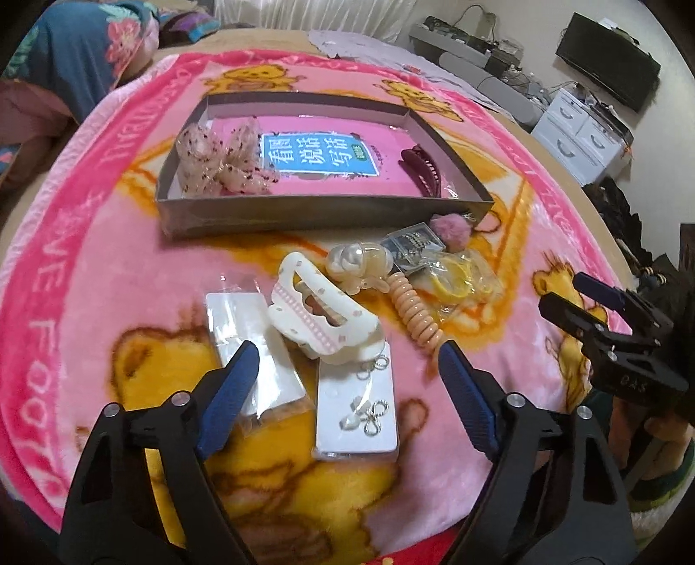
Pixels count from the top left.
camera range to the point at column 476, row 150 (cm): 40.7
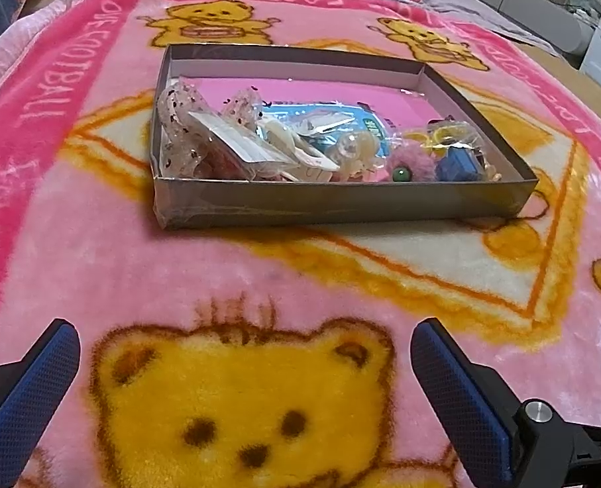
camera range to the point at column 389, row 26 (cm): 65.1
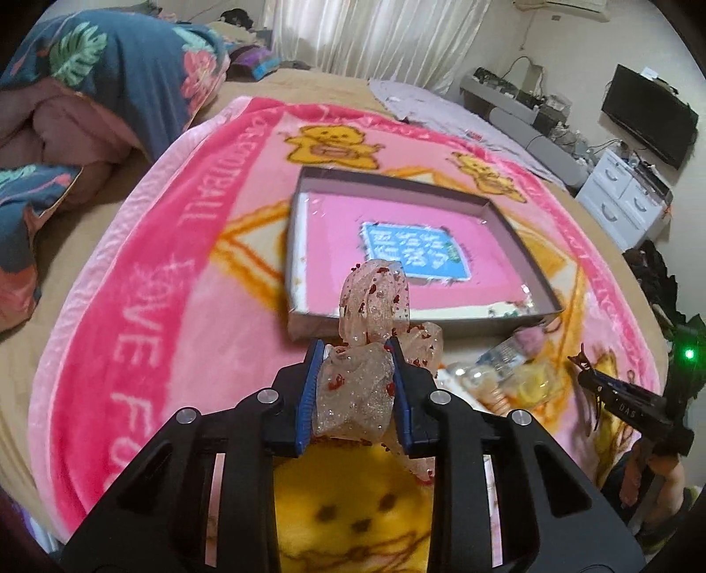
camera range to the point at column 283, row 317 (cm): 22.0
